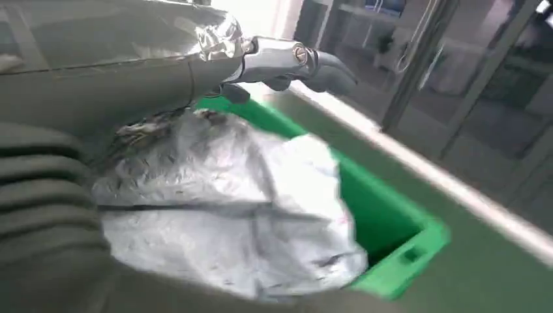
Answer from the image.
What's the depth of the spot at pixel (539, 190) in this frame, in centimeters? 204.0 cm
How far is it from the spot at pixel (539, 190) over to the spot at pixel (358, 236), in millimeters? 2564 mm
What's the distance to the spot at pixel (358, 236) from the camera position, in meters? 0.264 m
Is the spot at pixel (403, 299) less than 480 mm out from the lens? yep
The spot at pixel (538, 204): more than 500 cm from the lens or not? nope
